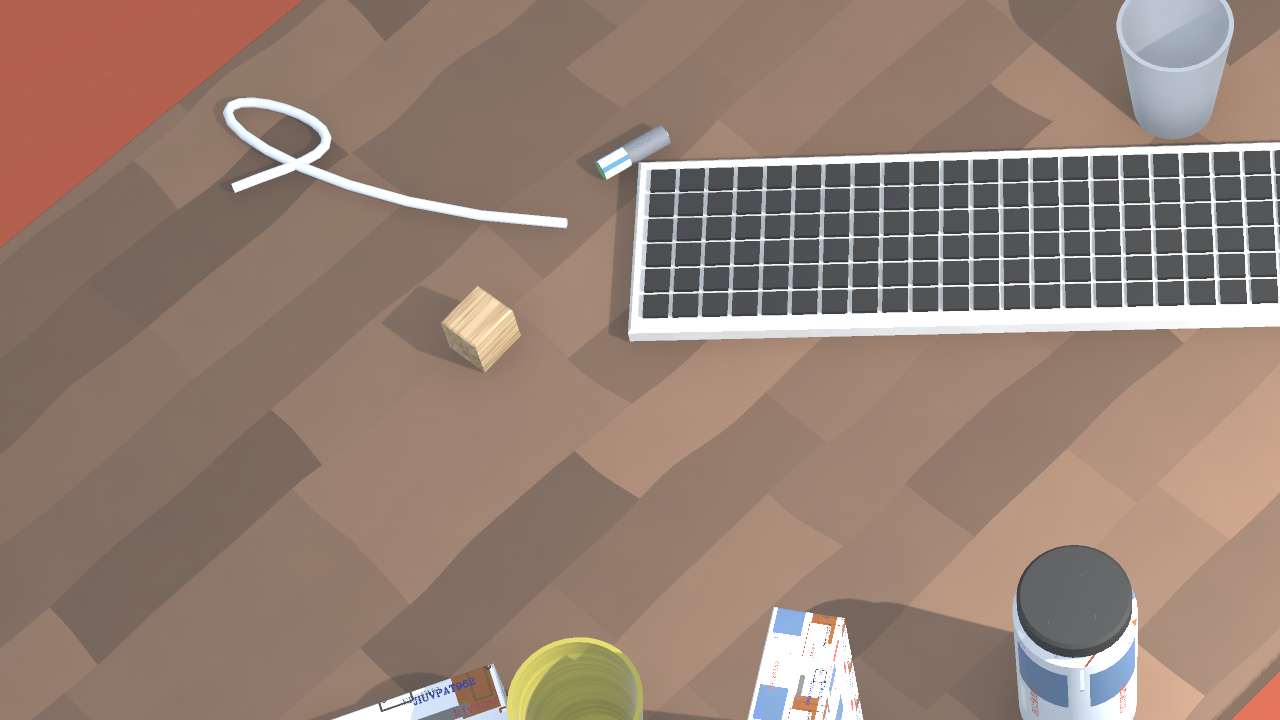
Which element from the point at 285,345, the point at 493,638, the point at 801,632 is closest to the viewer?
the point at 801,632

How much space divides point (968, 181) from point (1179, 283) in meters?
0.153

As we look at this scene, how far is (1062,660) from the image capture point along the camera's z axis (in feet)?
5.420

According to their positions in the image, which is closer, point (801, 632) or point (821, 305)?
point (801, 632)

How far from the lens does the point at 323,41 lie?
2096 mm

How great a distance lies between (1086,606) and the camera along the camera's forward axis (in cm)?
164.7

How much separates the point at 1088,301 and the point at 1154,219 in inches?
2.92

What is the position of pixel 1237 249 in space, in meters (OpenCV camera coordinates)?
(0.372, -0.069, 1.896)

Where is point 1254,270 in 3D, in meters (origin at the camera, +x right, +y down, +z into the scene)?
(0.381, -0.056, 1.887)

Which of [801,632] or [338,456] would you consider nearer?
[801,632]

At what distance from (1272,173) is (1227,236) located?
57 mm

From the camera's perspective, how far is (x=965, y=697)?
1.790m

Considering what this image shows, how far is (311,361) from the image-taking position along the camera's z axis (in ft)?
6.457

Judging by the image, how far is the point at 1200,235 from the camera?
1.904 meters

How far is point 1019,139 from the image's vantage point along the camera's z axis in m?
1.979

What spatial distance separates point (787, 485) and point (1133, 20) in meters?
0.370

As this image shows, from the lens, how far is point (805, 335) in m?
1.922
